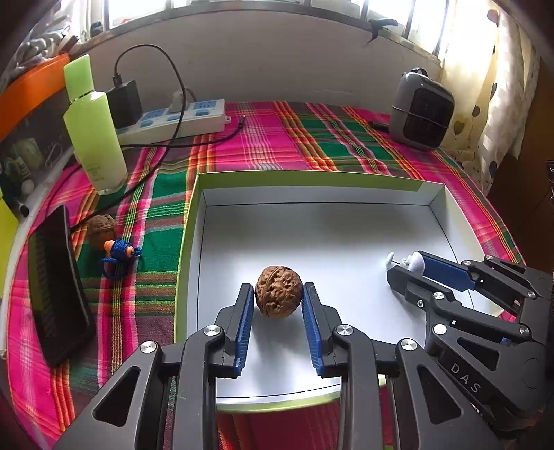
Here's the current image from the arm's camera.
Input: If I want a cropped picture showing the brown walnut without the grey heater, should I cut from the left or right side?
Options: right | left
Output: right
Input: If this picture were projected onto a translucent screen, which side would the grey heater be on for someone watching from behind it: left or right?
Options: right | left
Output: left
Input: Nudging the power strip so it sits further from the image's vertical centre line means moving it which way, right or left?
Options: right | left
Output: left
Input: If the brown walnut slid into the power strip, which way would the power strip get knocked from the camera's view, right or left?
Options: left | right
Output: left
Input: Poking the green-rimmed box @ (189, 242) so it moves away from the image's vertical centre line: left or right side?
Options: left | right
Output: right
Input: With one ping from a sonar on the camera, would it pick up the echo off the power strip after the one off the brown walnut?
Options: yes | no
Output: yes
